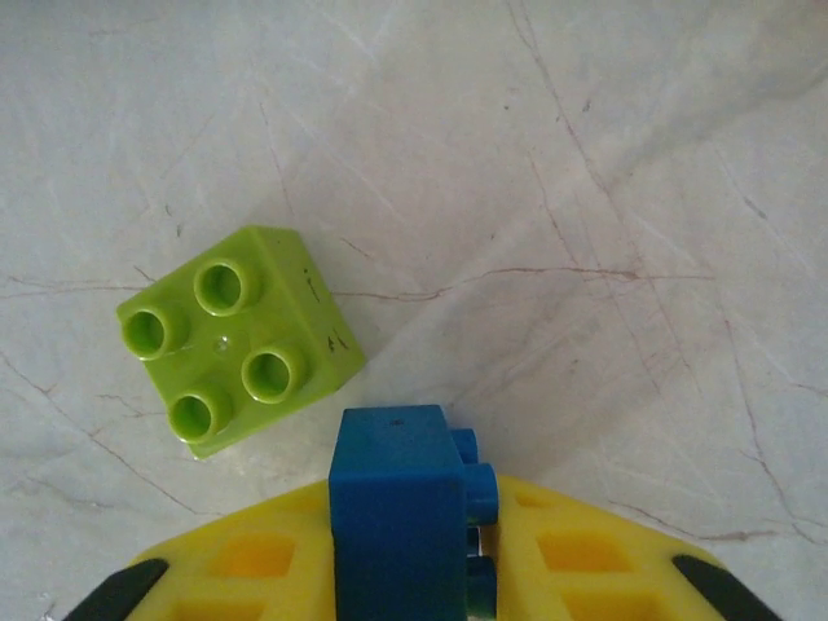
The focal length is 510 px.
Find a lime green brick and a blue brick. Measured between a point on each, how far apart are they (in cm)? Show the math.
Lime green brick: at (242, 339), depth ≈ 8.5 cm
Blue brick: at (409, 485), depth ≈ 7.1 cm
Gap across the image ≈ 3.4 cm
Depth gap = 8.5 − 7.1 = 1.4 cm
Total distance = √(gap across the image² + depth gap²) = √(3.4² + 1.4²) = 3.7 cm
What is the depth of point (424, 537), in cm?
7.2
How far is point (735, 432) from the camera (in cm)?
9.3
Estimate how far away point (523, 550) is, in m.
0.07
